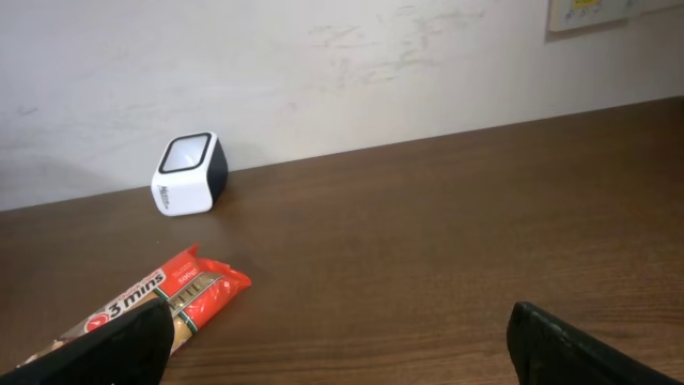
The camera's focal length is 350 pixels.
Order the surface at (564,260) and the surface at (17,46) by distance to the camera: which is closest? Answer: the surface at (564,260)
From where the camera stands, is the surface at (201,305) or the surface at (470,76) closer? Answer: the surface at (201,305)
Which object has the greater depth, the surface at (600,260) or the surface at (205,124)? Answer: the surface at (205,124)
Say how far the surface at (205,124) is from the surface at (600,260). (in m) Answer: approx. 0.587 meters
